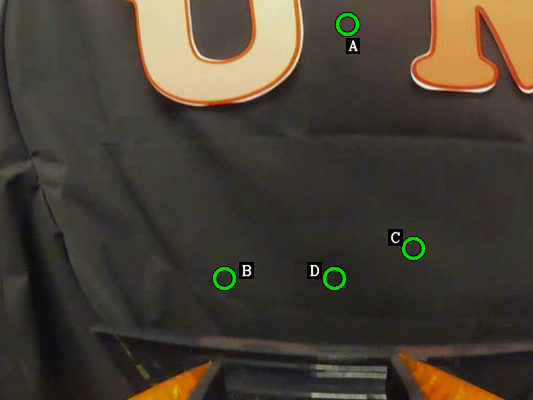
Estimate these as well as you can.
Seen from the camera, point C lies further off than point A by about ten centimetres.
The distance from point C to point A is thirty-eight centimetres.
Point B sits sixty-one centimetres from the camera.
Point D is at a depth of fifty-four centimetres.
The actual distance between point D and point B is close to twenty centimetres.
